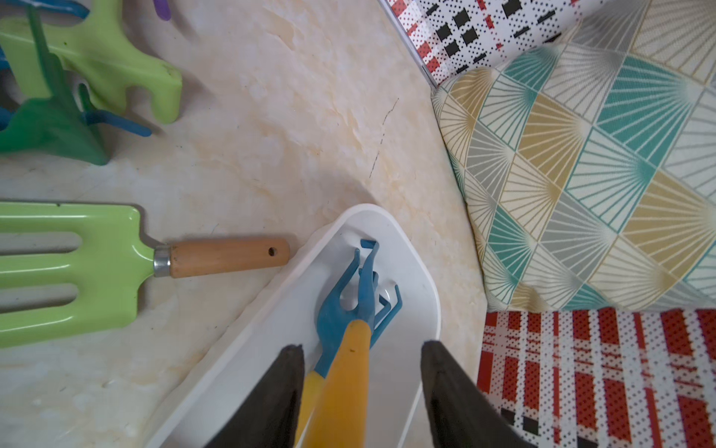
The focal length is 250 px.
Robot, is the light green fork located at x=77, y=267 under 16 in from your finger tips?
Yep
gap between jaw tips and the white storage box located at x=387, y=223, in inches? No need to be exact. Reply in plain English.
Roughly 6 in.
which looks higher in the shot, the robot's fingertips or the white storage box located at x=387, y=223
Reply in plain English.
In the shot, the white storage box located at x=387, y=223 appears higher than the robot's fingertips.
